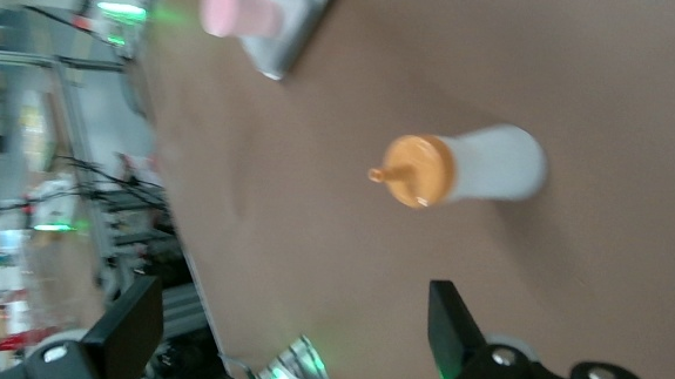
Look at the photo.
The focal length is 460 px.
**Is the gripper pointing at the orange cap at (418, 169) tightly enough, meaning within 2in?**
No.

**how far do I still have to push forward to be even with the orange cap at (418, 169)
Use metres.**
0.172

